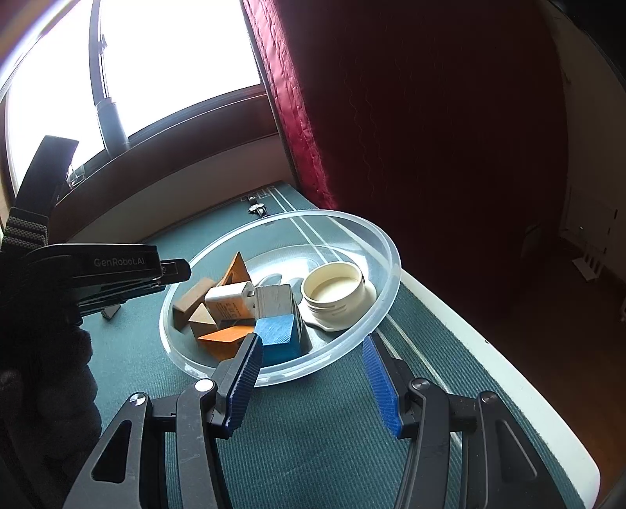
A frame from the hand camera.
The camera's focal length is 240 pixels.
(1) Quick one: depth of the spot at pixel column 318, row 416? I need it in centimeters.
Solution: 13.3 centimeters
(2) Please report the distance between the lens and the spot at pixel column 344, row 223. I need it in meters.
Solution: 0.263 meters
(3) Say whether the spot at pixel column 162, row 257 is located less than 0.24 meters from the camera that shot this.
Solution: no
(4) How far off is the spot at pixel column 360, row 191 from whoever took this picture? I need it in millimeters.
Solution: 369 millimeters
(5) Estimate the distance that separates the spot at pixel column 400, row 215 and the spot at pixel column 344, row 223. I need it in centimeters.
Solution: 19.6 centimeters
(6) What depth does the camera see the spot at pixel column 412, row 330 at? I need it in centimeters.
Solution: 16.9 centimeters
